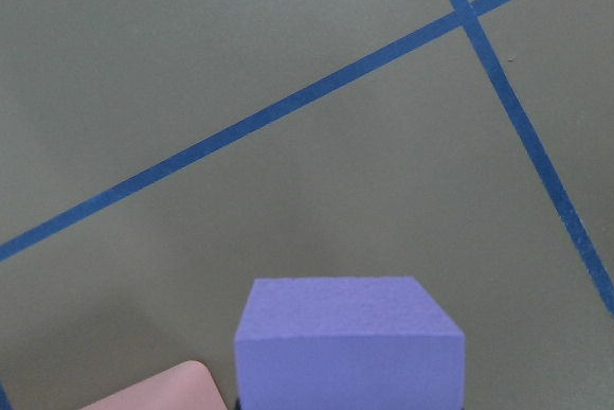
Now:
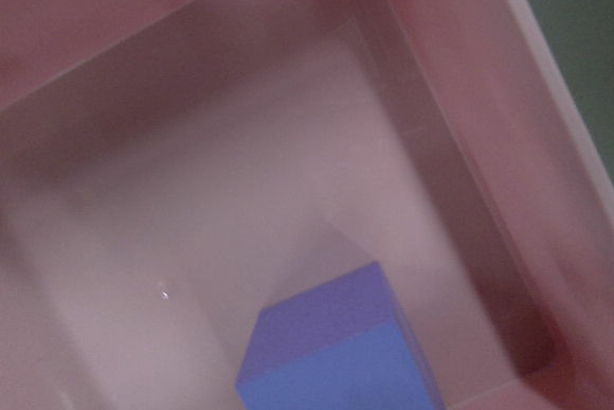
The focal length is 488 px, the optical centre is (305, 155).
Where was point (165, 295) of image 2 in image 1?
out of view
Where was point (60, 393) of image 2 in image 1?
out of view
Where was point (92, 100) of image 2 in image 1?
out of view
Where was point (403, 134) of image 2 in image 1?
out of view
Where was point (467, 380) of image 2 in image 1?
out of view
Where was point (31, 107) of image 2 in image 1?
out of view
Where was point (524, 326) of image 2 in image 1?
out of view
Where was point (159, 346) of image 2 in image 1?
out of view
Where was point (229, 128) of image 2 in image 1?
out of view
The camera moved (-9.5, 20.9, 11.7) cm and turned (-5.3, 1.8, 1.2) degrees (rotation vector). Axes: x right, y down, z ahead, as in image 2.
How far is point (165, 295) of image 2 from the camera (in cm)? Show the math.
In image 1: out of view, so can't triangulate
Estimated depth ~ 23.2 cm
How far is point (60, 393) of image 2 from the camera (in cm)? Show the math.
In image 1: out of view, so can't triangulate
Estimated depth ~ 24.1 cm
